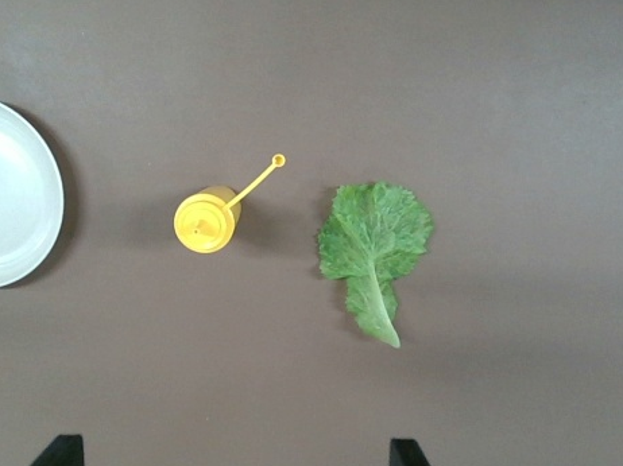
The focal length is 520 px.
The actual distance between pixel (259, 200) and pixel (421, 74) is close to 0.207 m.
The actual distance between the lettuce at (374, 243) and pixel (189, 450) is close to 0.321 m.
The depth at pixel (340, 438) is 0.597 m.
The lettuce at (374, 243) lies at roughly 0.544 m from the camera.
Between pixel (204, 230) and pixel (360, 361), the distance is 0.274 m.
